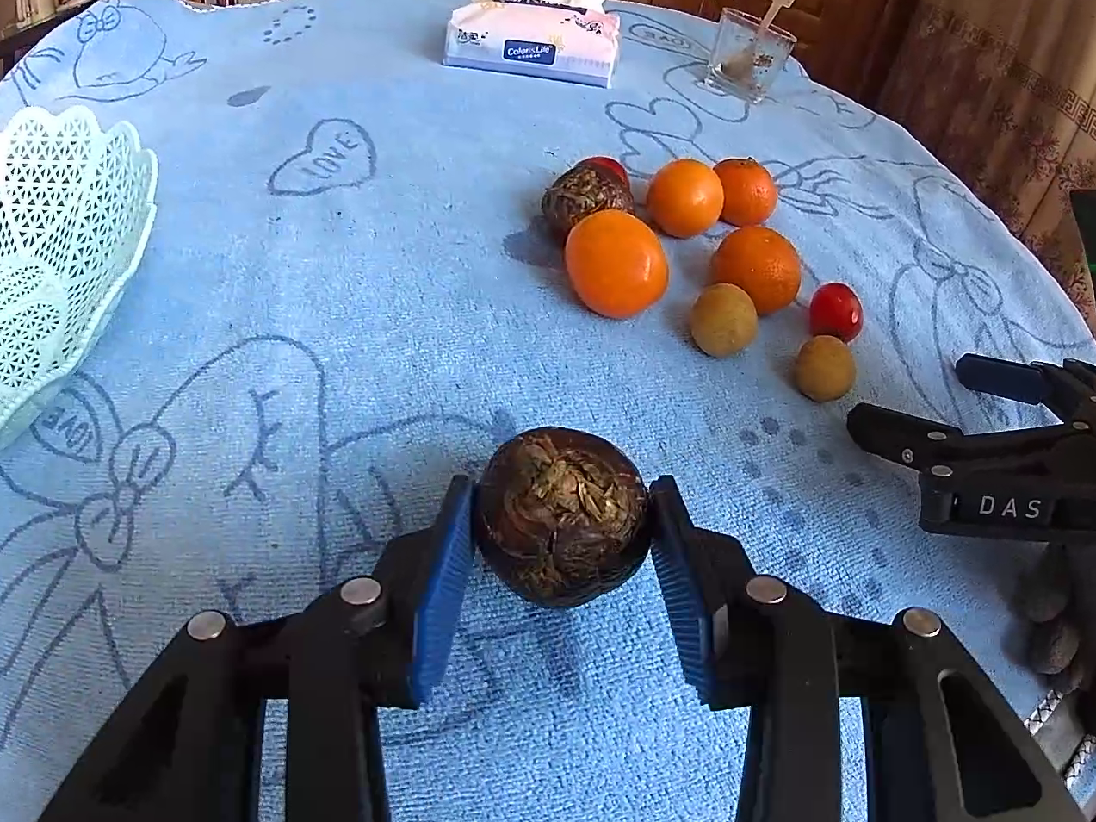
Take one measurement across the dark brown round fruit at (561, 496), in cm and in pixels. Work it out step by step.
Actual span ≈ 4.0 cm
Opposite edges: (561, 428), (561, 607)
Span in the image = 607 - 428 = 179 px
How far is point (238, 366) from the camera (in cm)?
15.7
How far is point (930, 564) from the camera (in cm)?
14.2
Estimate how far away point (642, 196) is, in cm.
26.7
